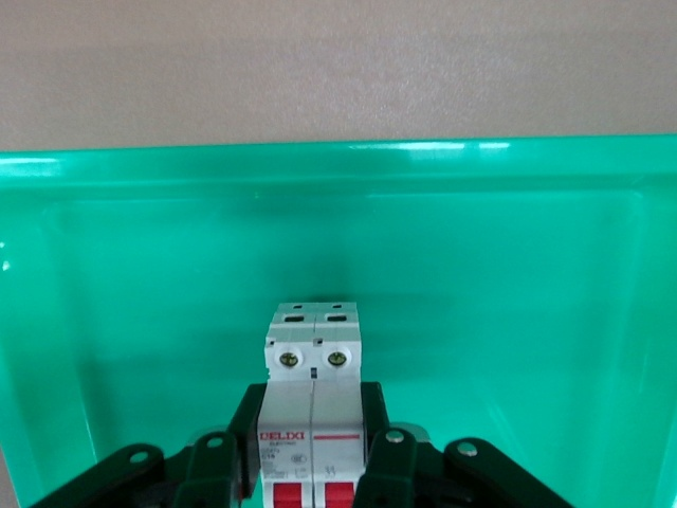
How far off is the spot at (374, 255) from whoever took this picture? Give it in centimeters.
19.5 cm

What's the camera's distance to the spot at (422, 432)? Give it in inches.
5.6 in

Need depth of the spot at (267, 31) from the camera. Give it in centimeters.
17.0 cm

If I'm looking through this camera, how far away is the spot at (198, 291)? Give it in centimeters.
20.2 cm

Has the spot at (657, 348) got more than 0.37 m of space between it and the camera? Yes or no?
No

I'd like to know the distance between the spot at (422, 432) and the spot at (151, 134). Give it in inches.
6.6 in

